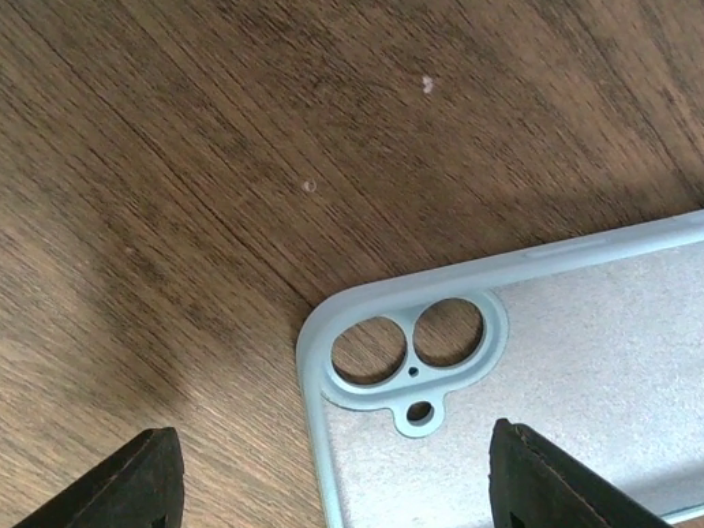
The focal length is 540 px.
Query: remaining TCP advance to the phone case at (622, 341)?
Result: 3.5 centimetres
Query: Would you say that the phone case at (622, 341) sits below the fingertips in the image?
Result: no
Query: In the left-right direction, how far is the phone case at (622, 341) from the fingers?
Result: 6.8 centimetres right
